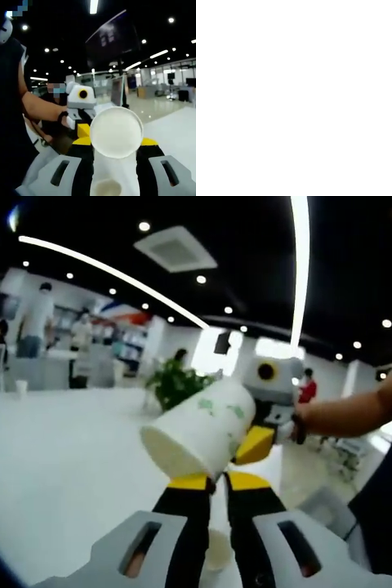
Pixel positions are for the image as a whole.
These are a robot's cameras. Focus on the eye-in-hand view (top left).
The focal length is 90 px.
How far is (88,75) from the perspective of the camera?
6.34 m

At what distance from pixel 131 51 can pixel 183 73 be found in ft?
18.35

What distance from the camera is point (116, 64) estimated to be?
18.955 ft

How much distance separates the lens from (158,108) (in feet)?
9.41

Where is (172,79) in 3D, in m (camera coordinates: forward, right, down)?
(3.029, 3.631, -0.995)

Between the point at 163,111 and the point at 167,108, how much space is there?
0.32 m

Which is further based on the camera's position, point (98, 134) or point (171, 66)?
point (171, 66)

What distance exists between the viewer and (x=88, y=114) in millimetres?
223

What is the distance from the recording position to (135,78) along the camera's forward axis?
210.29 inches

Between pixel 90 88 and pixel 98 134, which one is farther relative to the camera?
pixel 90 88

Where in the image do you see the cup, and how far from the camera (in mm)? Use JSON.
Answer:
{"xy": [116, 132], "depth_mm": 77}

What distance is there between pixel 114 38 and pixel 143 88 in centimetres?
489.0

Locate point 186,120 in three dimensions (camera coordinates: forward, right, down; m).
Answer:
(0.398, 0.703, 0.188)

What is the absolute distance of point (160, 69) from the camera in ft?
14.05

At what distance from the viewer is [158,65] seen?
430.7 centimetres

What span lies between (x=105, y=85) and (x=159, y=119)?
5.72 metres

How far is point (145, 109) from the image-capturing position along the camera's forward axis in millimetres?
3185

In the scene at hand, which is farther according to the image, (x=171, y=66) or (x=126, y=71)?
(x=126, y=71)
